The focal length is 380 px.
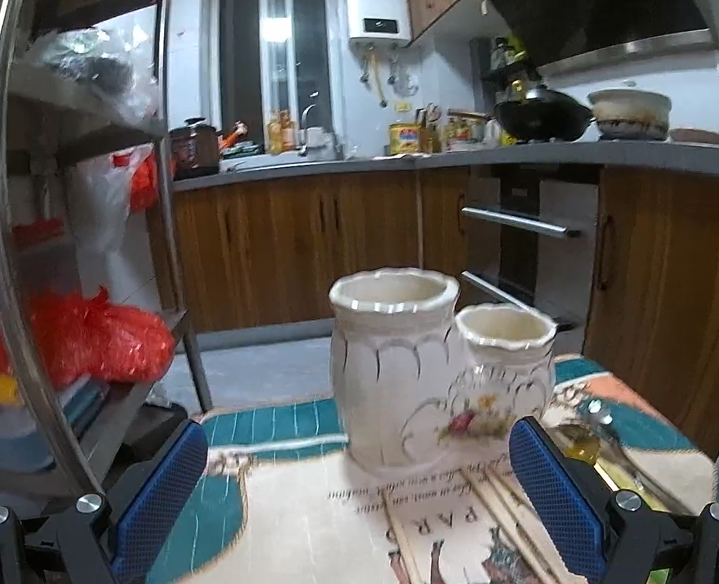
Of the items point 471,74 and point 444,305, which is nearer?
point 444,305

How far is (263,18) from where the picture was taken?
5.952 feet

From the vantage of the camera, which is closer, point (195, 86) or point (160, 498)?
point (160, 498)

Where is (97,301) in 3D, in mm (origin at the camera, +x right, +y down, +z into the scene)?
(-439, 7, 521)

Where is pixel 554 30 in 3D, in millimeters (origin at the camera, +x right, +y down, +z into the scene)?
(731, -1007, 1018)

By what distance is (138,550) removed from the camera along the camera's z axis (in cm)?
5.5

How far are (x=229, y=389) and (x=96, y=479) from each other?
106.9 cm

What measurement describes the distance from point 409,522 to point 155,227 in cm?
158.9

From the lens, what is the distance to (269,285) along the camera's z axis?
5.288 ft

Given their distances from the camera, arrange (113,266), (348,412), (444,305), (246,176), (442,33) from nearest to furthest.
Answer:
(444,305), (348,412), (113,266), (246,176), (442,33)

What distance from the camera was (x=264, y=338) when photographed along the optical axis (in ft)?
5.499

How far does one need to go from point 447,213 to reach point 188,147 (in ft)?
3.730

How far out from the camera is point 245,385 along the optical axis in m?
1.354

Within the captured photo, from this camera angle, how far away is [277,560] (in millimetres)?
177

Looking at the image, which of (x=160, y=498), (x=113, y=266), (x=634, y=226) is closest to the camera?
(x=160, y=498)

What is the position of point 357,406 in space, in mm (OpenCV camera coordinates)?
(-1, 72, 229)

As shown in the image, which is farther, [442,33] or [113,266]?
[442,33]

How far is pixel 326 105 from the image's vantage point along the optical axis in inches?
81.10

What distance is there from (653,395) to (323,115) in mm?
2061

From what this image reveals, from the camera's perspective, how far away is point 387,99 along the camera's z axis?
6.470 ft

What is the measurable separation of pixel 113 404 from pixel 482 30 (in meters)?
2.099

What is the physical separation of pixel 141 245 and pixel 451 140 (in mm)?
1539

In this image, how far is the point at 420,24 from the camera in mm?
1617
